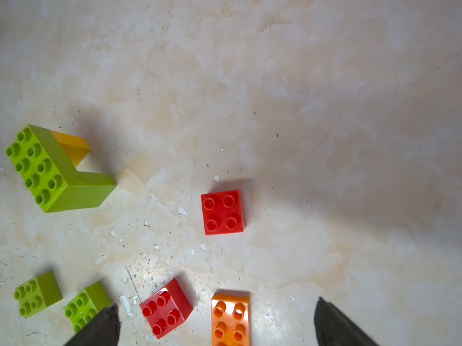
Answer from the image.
**Which of the small green brick seen at (x=38, y=293) or the top red brick seen at (x=222, y=207) does not have the other one to its right, from the camera's view?**
the top red brick

**Of two statements, 'the small green brick seen at (x=38, y=293) is left of the centre' and 'the small green brick seen at (x=38, y=293) is right of the centre', which is false, the second or the first?**
the second

